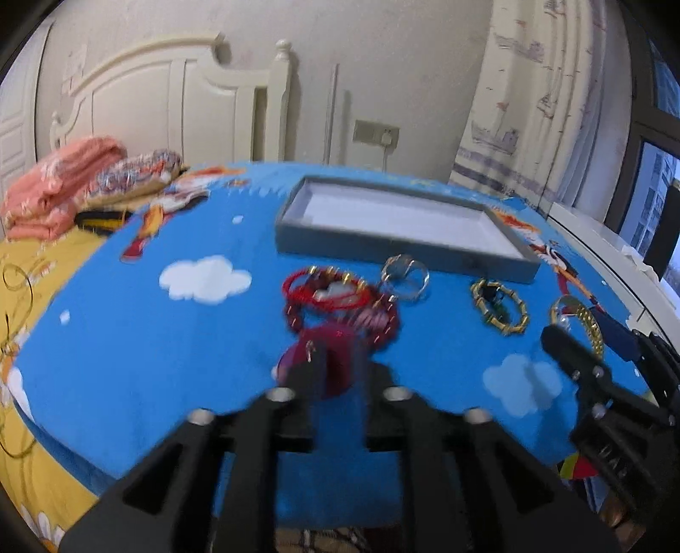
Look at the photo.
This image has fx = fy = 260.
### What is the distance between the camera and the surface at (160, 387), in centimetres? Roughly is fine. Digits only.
12

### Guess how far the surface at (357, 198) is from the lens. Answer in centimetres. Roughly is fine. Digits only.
37

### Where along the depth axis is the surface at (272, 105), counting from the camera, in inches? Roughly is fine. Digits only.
30

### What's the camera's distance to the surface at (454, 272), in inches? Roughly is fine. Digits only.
10

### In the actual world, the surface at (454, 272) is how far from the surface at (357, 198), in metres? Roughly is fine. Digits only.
0.19

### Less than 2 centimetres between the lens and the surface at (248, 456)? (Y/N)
N.

